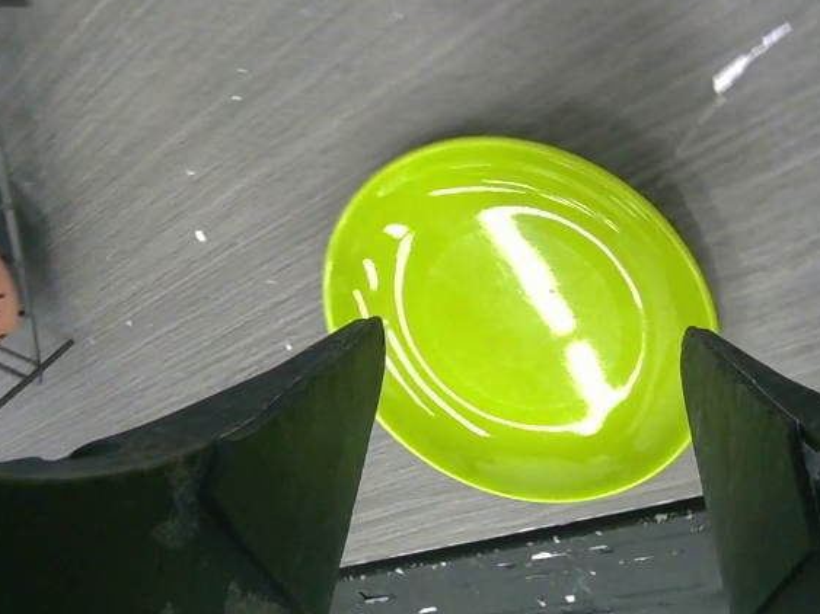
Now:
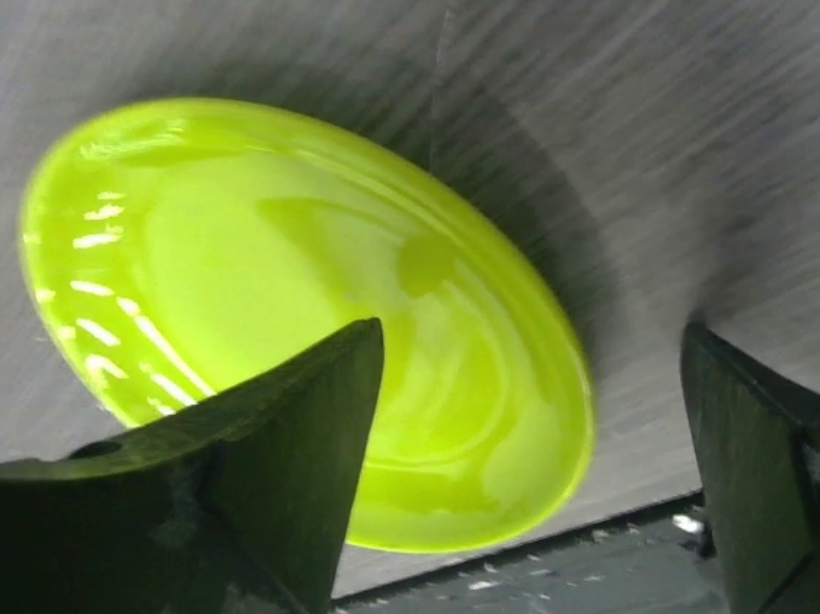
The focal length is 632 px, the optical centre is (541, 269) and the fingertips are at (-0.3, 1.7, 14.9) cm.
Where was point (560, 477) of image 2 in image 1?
[666, 449]
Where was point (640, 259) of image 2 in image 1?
[764, 300]
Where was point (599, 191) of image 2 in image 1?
[751, 251]
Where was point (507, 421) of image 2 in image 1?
[635, 401]
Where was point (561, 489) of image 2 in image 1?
[665, 456]
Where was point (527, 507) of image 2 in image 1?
[637, 469]
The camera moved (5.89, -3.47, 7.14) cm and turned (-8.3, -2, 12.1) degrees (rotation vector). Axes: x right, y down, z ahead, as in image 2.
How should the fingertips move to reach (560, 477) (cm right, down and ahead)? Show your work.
Same point in image 1: (666, 449)
Lens distortion: small
Without the rotation = (666, 449) rotated by (8.3, 2, -12.1) degrees = (710, 323)
Shift in y = 323 - 477 = -154 px
Pixels from centre = 323 - 269 = 54 px
Depth = (focal length * move down - pixels from centre * move ahead) / shift = (632 * (-3.47) - 54 * 7.14) / (-154) = (-2193.04 - 385.56) / (-154) = -2578.6 / (-154) = 16.7 cm
Right of the camera = (x - centre x) * depth / focal length = (560 - 541) * 16.7 / 632 = 0.5 cm
Down from the camera = (y - centre y) * depth / focal length = (477 - 269) * 16.7 / 632 = 5.5 cm
Offset = (right, down, depth) - fingertips = (0.5, 5.5, 16.7) - (-0.3, 1.7, 14.9) = (0.8, 3.8, 1.8) cm
Would the fingertips close on that exact spot? no
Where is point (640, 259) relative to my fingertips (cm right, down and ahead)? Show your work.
Same point in image 1: (764, 300)
Lens distortion: small
Without the rotation = (764, 300) rotated by (8.3, 2, -12.1) degrees = (783, 158)
Shift in x = 783 - 640 = 143 px
Pixels from centre = 783 - 541 = 242 px
Depth = (focal length * move right - pixels from centre * move ahead) / shift = (632 * 5.89 - 242 * 7.14) / 143 = (3722.48 - 1727.88) / 143 = 1994.6 / 143 = 13.9 cm
Right of the camera = (x - centre x) * depth / focal length = (640 - 541) * 13.9 / 632 = 2.2 cm
Down from the camera = (y - centre y) * depth / focal length = (259 - 269) * 13.9 / 632 = -0.2 cm
Offset = (right, down, depth) - fingertips = (2.2, -0.2, 13.9) - (-0.3, 1.7, 14.9) = (2.5, -1.9, -1.0) cm
Would the fingertips close on that exact spot? no
